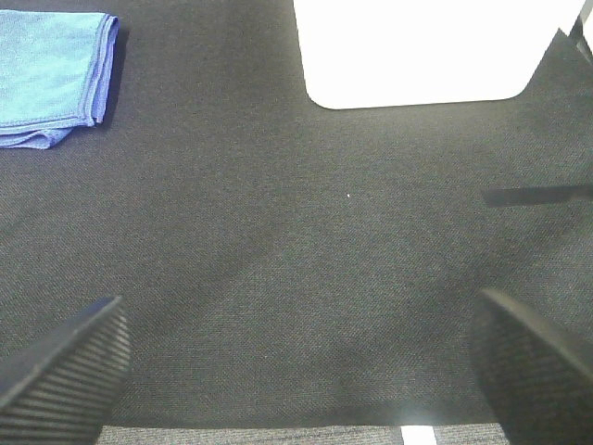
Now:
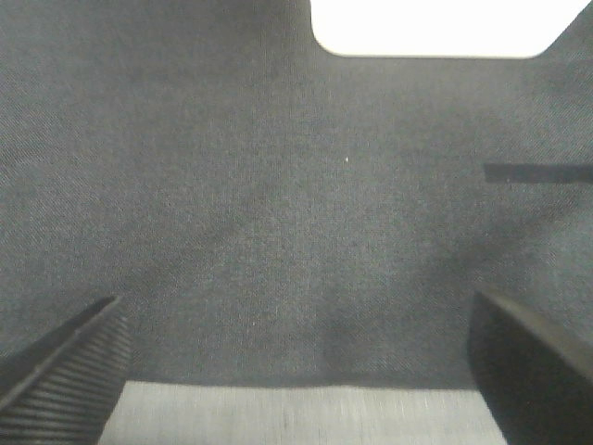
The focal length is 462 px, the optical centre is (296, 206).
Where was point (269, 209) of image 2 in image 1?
[276, 245]
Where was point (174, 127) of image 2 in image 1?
[184, 180]
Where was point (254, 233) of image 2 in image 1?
[262, 268]
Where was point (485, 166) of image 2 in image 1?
[484, 192]
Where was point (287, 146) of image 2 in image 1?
[291, 188]
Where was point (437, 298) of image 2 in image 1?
[453, 319]
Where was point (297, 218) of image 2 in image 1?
[304, 251]
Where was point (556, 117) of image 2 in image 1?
[544, 146]
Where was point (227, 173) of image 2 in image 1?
[234, 216]
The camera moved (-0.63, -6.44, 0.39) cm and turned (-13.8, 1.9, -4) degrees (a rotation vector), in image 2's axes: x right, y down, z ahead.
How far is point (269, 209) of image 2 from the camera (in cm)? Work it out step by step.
Match in image 1: (276, 245)
Lens distortion: small
Corrected for the turn = (276, 245) rotated by (13.8, -1.9, 4) degrees = (262, 131)
Shift in y = 131 − 209 = -78 px
Pixels from centre = 131 − 206 = -75 px
Depth = (focal length × move down − pixels from centre × move ahead) ÷ shift = (462 × (-6.44) − (-75) × 0.39) ÷ (-78) = (-2975.28 − (-29.25)) ÷ (-78) = -2946.03 ÷ (-78) = 37.8 cm
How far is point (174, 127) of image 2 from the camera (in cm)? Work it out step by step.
Match in image 1: (184, 180)
Lens distortion: small
Corrected for the turn = (184, 180) rotated by (13.8, -1.9, 4) degrees = (168, 55)
Shift in y = 55 − 127 = -72 px
Pixels from centre = 55 − 206 = -151 px
Depth = (focal length × move down − pixels from centre × move ahead) ÷ shift = (462 × (-6.44) − (-151) × 0.39) ÷ (-72) = (-2975.28 − (-58.89)) ÷ (-72) = -2916.39 ÷ (-72) = 40.5 cm
